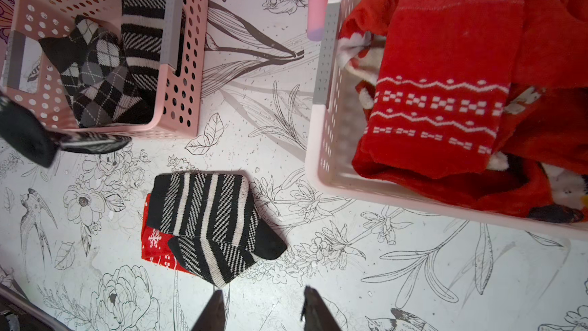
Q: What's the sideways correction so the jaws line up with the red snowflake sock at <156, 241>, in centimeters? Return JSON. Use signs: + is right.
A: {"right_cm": -14.6}
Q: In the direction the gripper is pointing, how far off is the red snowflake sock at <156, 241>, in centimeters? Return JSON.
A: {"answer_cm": 17.2}
